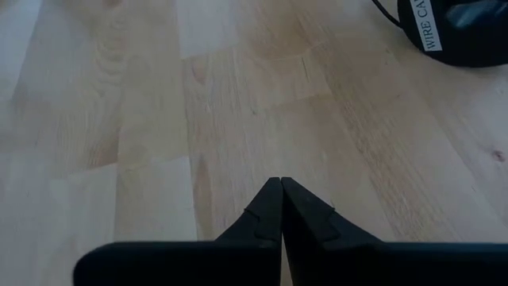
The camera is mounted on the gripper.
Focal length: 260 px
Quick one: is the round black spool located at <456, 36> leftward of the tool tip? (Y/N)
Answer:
N.
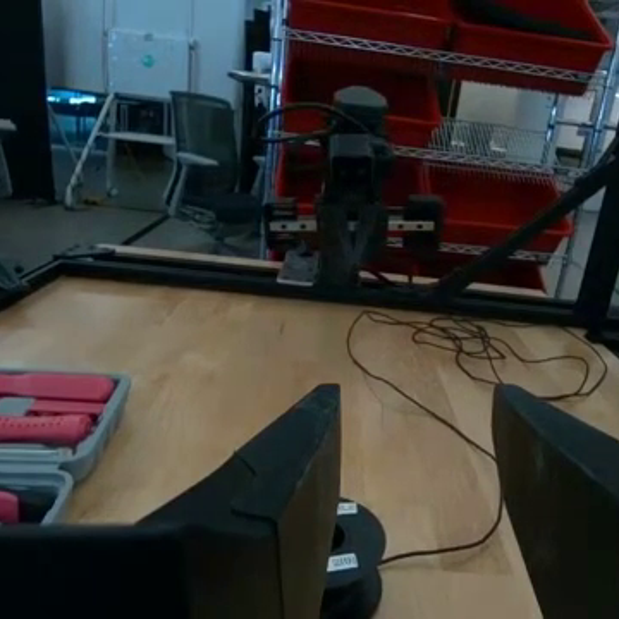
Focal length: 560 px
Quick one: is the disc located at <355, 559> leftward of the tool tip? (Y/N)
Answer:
Y.
